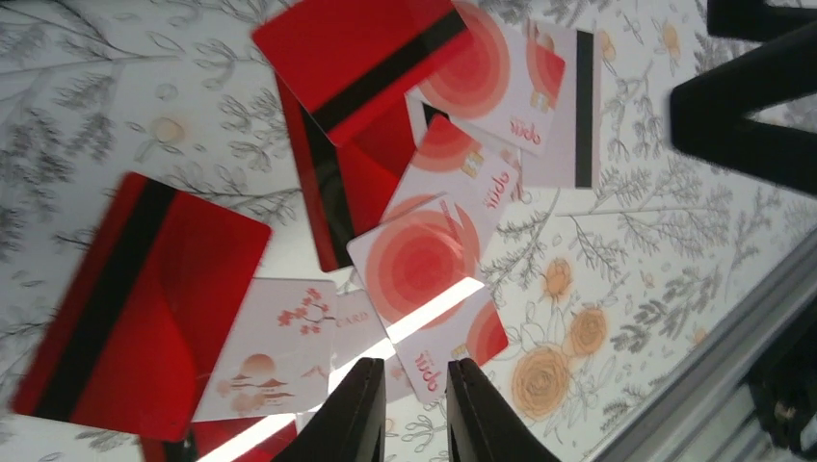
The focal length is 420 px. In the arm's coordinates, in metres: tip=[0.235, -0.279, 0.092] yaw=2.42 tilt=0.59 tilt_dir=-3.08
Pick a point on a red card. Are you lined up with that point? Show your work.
Red card: pixel (120, 370)
Going straight down, the gripper lands at: (329, 307)
Gap right in the picture ≈ -0.074 m
Gap up in the picture ≈ -0.014 m
Picture right, in the arm's axes = (cos(yaw), sin(yaw)) = (cos(2.42), sin(2.42)) = (-0.751, 0.661)
Picture up, in the arm's axes = (-sin(yaw), cos(yaw)) = (-0.661, -0.751)
Move = gap right · picture right + gap up · picture up = -0.074 · (-0.751, 0.661) + (-0.014) · (-0.661, -0.751) = (0.065, -0.038) m
Target = tip + move = (0.235, -0.279) + (0.065, -0.038) = (0.300, -0.317) m
Distance to move = √(0.065² + (-0.038)²) = 0.075 m
Lined up (within 0.02 m)? 0.075 ≥ 0.02, so no
